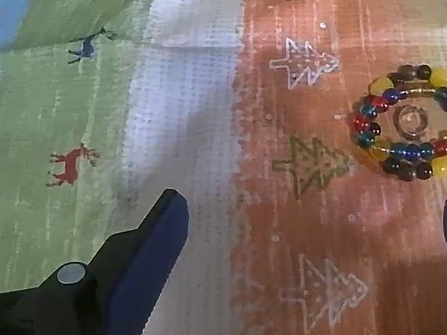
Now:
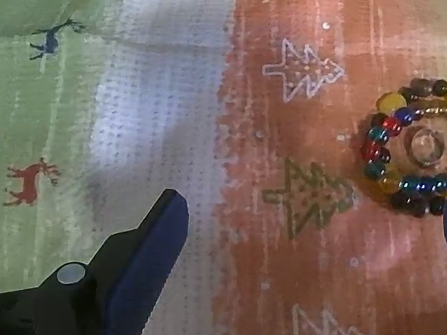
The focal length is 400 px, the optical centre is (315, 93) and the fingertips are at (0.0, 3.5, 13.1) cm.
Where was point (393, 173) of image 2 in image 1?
[382, 142]
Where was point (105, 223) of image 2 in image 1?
[139, 193]
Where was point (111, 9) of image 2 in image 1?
[138, 19]
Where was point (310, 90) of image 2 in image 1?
[310, 78]
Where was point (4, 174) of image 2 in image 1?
[47, 160]
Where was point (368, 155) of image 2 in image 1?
[360, 127]
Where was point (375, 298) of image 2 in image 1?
[371, 250]
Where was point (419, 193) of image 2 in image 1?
[406, 159]
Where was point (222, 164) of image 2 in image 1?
[237, 141]
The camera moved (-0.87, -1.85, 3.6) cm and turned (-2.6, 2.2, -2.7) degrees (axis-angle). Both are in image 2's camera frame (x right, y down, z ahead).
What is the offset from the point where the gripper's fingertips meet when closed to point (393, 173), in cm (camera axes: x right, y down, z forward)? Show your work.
Match in image 1: (382, 142)
Lens distortion: small
Without the rotation = (382, 142) rotated by (2.6, -2.2, 2.7) degrees = (364, 126)
Parallax in y = 126 - 173 = -47 px
Pixels from centre = 126 - 93 = 33 px
Depth = (focal length · move down - pixels from centre · move ahead) / parallax = (400 · (-1.85) - 33 · 3.6) / (-47) = (-740 - 118.8) / (-47) = -858.8 / (-47) = 18.3 cm
Right of the camera ≈ 3.7 cm
Down from the camera ≈ 3.8 cm
Offset = (right, down, depth) - fingertips = (3.7, 3.8, 18.3) - (0.0, 3.5, 13.1) = (3.7, 0.3, 5.2) cm
Would the fingertips close on that exact spot? no
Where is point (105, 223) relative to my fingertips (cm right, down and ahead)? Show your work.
Match in image 1: (139, 193)
Lens distortion: too large to triangulate
Depth by eye ≈ 15.3 cm
Right of the camera ≈ -9.3 cm
Down from the camera ≈ 5.8 cm
Offset = (right, down, depth) - fingertips = (-9.3, 5.8, 15.3) - (0.0, 3.5, 13.1) = (-9.3, 2.3, 2.2) cm
Would the fingertips close on that exact spot? no
